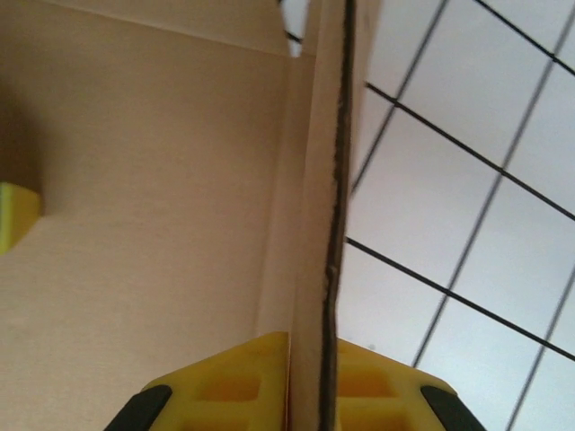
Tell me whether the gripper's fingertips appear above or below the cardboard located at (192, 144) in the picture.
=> below
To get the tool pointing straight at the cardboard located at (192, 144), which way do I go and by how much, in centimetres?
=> 6.0 cm to the left, then 1.7 cm up
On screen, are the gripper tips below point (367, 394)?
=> no
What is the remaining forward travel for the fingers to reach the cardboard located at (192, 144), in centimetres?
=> approx. 14.6 cm
